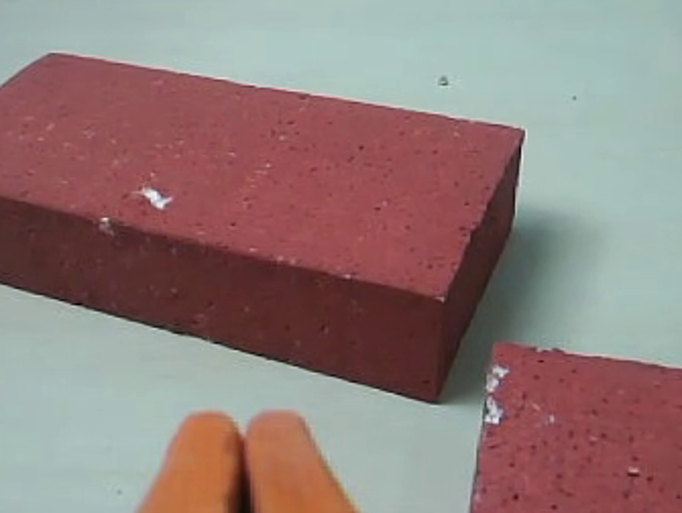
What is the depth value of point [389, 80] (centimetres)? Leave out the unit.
56.9

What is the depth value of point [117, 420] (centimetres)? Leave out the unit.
35.5

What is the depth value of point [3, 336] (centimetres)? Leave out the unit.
39.0

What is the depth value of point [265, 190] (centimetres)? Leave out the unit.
38.7

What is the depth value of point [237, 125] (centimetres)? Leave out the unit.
42.9

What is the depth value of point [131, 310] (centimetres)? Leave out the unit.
39.6

